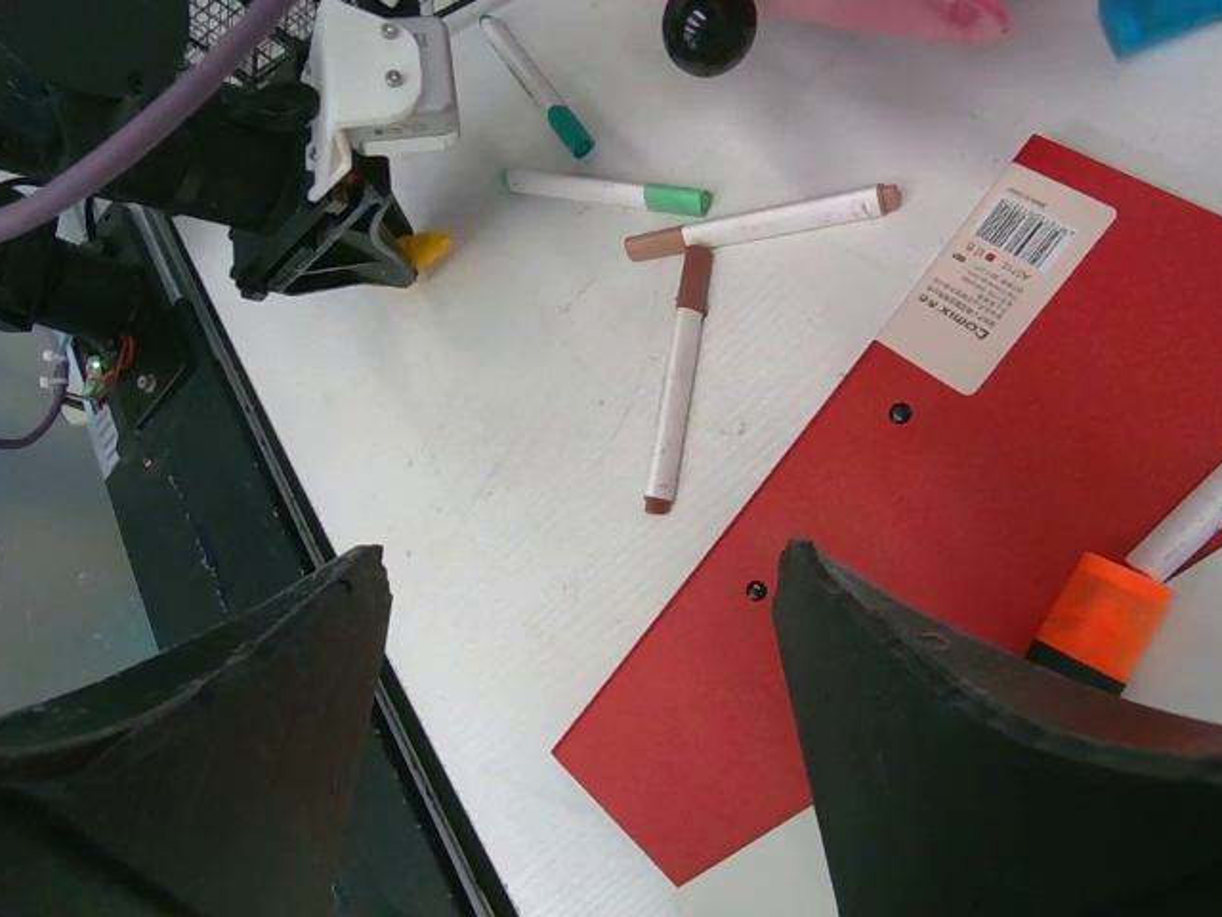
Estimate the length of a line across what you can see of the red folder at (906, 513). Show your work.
Actual size ≈ 30.4 cm
Endpoints: (604, 806), (1213, 217)
Apparent size = sqrt((1213 - 604)^2 + (806 - 217)^2) = 847 px
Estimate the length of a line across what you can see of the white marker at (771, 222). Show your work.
Actual size ≈ 12.1 cm
Endpoints: (628, 253), (899, 196)
Apparent size = sqrt((899 - 628)^2 + (253 - 196)^2) = 277 px
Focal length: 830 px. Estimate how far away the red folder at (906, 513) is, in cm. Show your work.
Distance from the camera = focal length * actual size / apparent size = 830 * 30.4 / 847 = 29.8 cm
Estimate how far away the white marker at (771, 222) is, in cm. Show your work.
Distance from the camera = focal length * actual size / apparent size = 830 * 12.1 / 277 = 36.3 cm
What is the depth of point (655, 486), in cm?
35.8
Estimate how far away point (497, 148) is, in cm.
45.7
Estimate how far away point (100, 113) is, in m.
0.247
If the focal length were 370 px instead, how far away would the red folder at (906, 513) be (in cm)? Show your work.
Distance from the camera = focal length * actual size / apparent size = 370 * 30.4 / 847 = 13.3 cm
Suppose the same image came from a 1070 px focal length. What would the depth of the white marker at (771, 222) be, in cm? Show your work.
Distance from the camera = focal length * actual size / apparent size = 1070 * 12.1 / 277 = 46.7 cm
